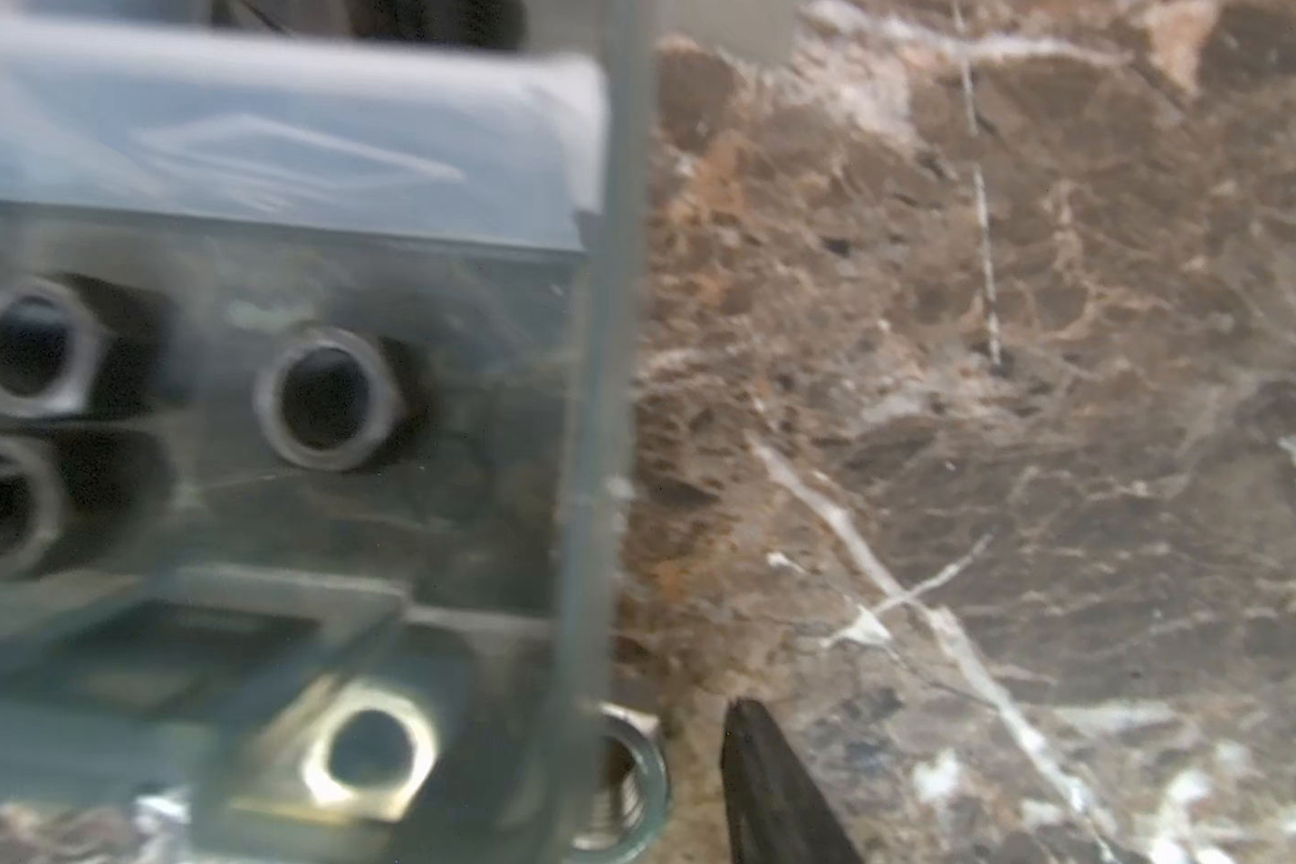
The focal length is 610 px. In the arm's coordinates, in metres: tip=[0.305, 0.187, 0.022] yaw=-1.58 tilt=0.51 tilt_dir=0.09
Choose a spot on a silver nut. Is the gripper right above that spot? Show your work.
Silver nut: at (67, 347)
Spot straight below the gripper: (616, 710)
Gap right in the image ≈ -0.087 m
Gap up in the image ≈ 0.057 m
Image right, in the arm's axes = (cos(yaw), sin(yaw)) = (cos(-1.58), sin(-1.58)) = (-0.009, -1.000)
Image up, in the arm's axes = (-sin(yaw), cos(yaw)) = (1.000, -0.009)
Move = gap right · image right + gap up · image up = -0.087 · (-0.009, -1.000) + 0.057 · (1.000, -0.009) = (0.058, 0.086) m
Target = tip + move = (0.305, 0.187) + (0.058, 0.086) = (0.363, 0.273) m
Length of the move = √(0.058² + 0.086²) = 0.104 m
Lined up (within 0.02 m)? 0.104 ≥ 0.02, so no
